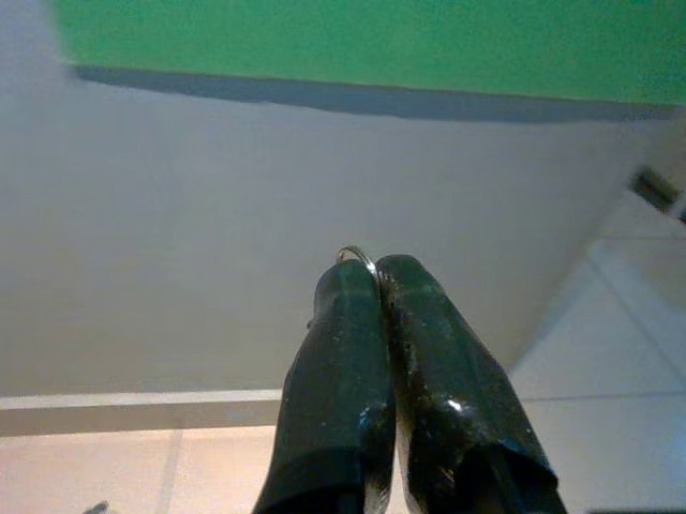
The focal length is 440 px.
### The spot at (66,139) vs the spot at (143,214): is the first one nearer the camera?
Yes.

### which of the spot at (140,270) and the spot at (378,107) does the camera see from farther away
The spot at (140,270).

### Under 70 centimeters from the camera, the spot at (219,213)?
Yes.

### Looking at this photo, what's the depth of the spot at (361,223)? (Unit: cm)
48.7 centimeters.

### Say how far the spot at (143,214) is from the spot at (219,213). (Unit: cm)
8.0 centimeters.

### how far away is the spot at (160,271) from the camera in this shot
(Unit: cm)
52.2 centimeters.

